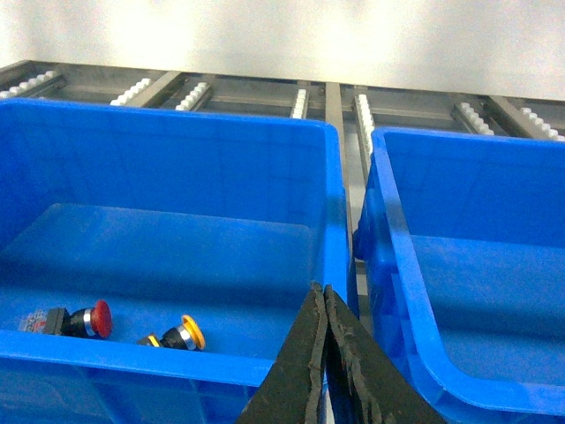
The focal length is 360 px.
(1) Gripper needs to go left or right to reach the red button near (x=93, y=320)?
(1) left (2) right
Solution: (1)
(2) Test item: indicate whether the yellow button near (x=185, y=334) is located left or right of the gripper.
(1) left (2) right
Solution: (1)
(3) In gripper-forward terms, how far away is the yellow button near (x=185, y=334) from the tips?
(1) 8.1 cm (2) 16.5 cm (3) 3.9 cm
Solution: (2)
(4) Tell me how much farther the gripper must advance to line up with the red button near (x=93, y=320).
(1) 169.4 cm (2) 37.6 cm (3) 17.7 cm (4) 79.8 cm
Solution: (3)
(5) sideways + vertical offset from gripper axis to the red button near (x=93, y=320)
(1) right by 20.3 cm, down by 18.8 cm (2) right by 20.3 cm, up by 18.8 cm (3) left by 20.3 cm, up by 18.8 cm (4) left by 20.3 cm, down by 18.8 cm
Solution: (4)
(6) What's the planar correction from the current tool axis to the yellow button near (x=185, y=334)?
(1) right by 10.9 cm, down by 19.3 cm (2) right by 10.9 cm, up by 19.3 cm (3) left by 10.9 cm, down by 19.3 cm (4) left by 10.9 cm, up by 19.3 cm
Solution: (3)
